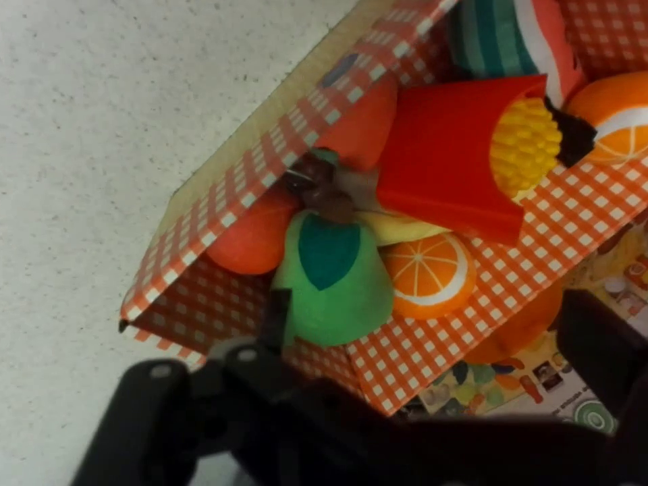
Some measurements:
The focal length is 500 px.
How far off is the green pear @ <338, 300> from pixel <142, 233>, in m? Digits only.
0.124
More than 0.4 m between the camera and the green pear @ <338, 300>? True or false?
False
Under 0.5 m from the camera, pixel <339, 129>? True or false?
True
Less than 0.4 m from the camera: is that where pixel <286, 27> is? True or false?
True
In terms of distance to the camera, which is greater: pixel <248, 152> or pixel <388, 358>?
pixel <388, 358>
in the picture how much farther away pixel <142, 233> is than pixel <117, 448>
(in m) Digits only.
0.199
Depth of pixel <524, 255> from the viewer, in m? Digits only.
0.290
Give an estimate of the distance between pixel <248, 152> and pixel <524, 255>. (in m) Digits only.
0.176
